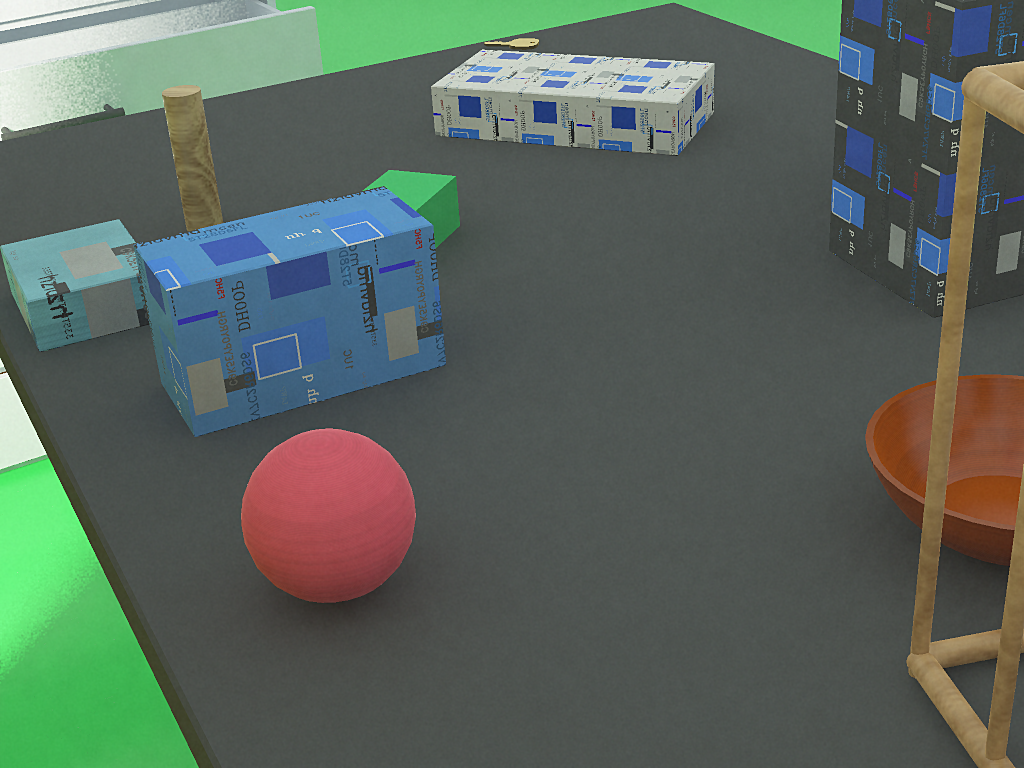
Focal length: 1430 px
**From this vantage point, how far off is the ball near x=328, y=515?**
52.0 cm

**From the camera, how far is the key near x=517, y=44?**
121.3 cm

**depth from camera for the box near x=76, y=284**
76.5 cm

**How far from the camera would you say the spot at x=360, y=174 is?**
97.1 cm

**If I drew a straight line from the box near x=76, y=284 to the spot at x=849, y=244, how long would it be?**
42.1 cm

**What depth would a depth sensor at the camera report for the spot at x=291, y=309?**
67.1 cm

**depth from camera for the spot at x=203, y=184**
88.3 cm

